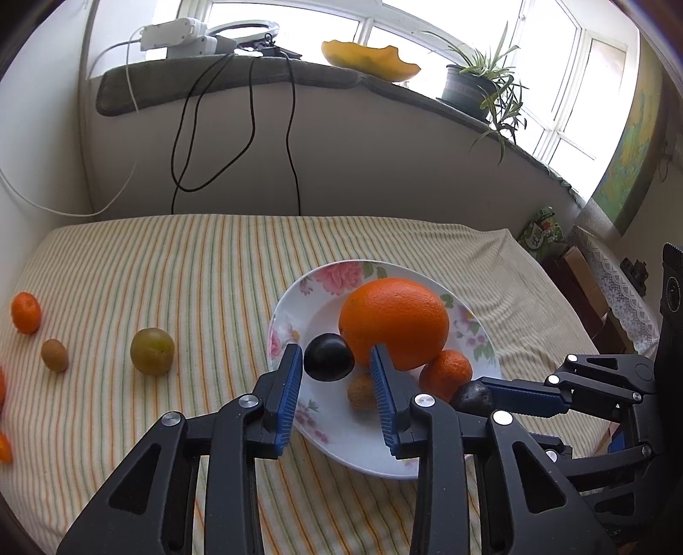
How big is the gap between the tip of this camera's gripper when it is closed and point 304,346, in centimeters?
4.4

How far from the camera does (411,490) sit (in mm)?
124

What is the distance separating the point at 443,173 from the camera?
488 millimetres

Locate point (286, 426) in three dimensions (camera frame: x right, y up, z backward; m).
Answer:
(-0.016, -0.045, -0.074)

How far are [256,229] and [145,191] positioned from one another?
9.34 inches

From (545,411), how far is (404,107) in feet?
1.51

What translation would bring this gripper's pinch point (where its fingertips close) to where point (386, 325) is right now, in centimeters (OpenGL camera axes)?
(2.9, 1.1, -1.7)

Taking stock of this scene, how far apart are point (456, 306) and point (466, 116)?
43.1 cm

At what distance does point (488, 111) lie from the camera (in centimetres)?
41.4

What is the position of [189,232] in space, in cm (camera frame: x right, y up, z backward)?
(-15.6, 5.5, -24.5)

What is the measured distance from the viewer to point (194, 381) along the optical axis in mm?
149

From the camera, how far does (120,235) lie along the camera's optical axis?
215 mm

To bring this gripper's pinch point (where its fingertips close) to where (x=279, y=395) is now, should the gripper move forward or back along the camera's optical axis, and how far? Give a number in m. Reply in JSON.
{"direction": "back", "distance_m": 0.048}

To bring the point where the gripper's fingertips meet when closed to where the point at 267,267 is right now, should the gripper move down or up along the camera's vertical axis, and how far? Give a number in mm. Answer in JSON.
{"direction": "up", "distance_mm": 50}

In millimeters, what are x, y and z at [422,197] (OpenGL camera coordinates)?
(184, 184, -522)

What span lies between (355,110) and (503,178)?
43.8 centimetres

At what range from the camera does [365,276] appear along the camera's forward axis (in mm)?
227

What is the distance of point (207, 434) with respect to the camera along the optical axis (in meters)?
0.06

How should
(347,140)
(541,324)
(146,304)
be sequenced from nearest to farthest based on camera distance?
1. (146,304)
2. (541,324)
3. (347,140)

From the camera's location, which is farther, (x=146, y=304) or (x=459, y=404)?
(x=146, y=304)

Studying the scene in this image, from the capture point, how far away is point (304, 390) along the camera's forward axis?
143mm

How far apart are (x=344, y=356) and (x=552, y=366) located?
28.7 centimetres

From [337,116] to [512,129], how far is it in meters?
0.31

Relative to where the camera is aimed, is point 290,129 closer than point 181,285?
No

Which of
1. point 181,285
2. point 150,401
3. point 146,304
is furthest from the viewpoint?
point 181,285

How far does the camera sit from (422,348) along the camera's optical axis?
0.506 ft

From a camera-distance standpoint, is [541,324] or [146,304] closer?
[146,304]
